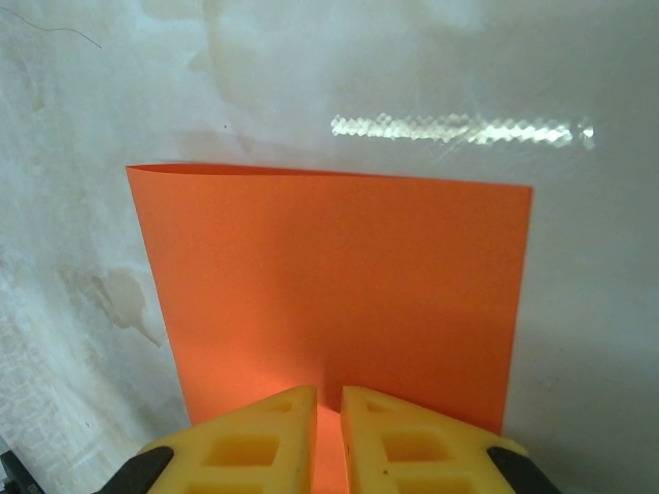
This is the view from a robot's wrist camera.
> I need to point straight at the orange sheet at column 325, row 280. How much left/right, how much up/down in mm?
1 mm left; 30 mm up.
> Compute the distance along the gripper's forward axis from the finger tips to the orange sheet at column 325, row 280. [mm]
Approx. 6 mm.
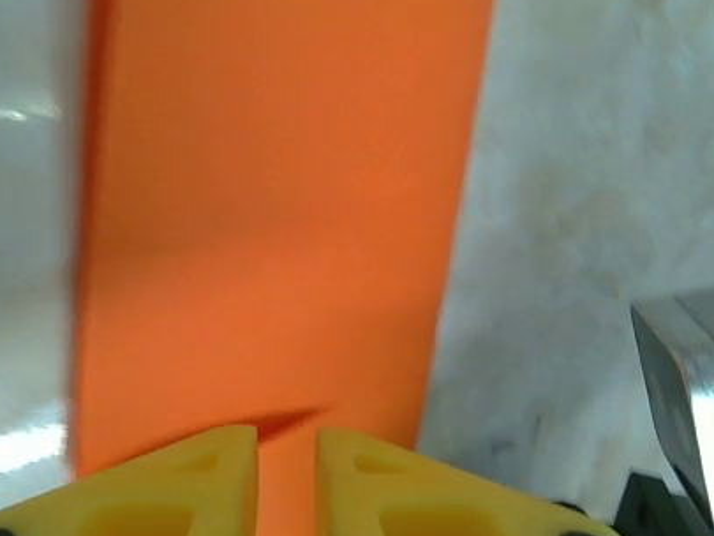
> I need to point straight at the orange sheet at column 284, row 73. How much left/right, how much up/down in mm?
1 mm left; 38 mm up.
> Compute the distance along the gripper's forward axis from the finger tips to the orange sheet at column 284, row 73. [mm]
Approx. 56 mm.
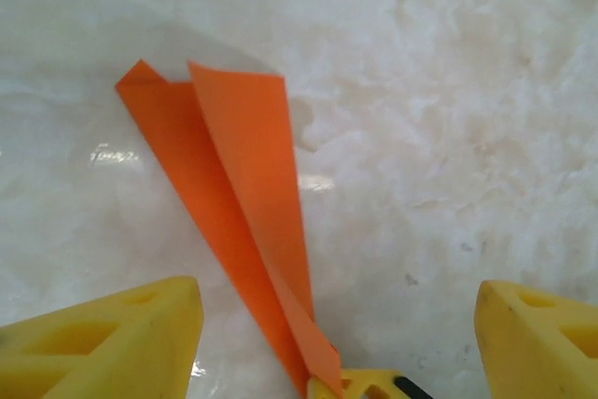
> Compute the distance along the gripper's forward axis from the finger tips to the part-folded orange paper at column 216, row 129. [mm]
Approx. 96 mm.
